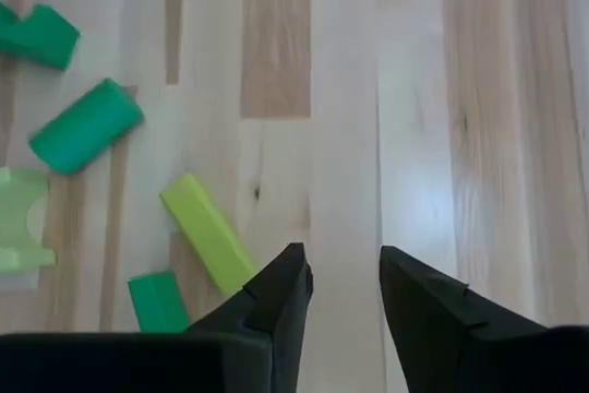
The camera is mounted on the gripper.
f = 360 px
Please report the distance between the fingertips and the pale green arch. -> 0.224 metres
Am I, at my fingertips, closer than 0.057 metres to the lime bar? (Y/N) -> N
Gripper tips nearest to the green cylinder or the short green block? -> the short green block
